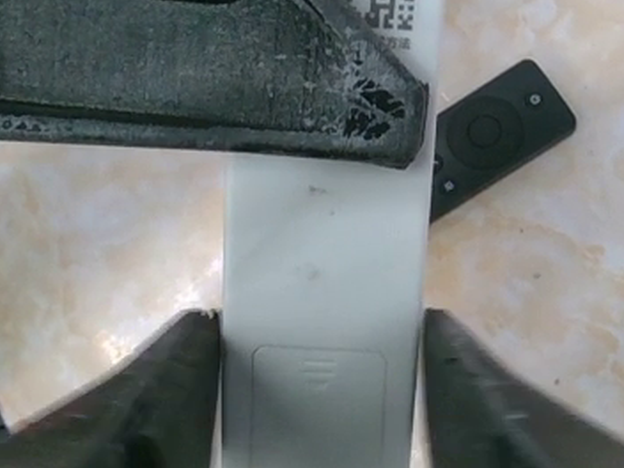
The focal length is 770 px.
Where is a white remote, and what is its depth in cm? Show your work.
Pixel: (330, 236)
Edge pixels: (226, 221), (428, 230)
Size in the image = sqrt((428 - 226)**2 + (230 - 221)**2) = 202 px
Physical size ~ 3.4 cm
Distance = focal length * physical size / size in the image = 770 * 3.4 / 202 = 13.0 cm
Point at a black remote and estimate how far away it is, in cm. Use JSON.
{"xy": [497, 130], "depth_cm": 32.3}
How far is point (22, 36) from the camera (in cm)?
11.3
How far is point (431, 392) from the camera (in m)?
0.131
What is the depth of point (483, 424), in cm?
9.2
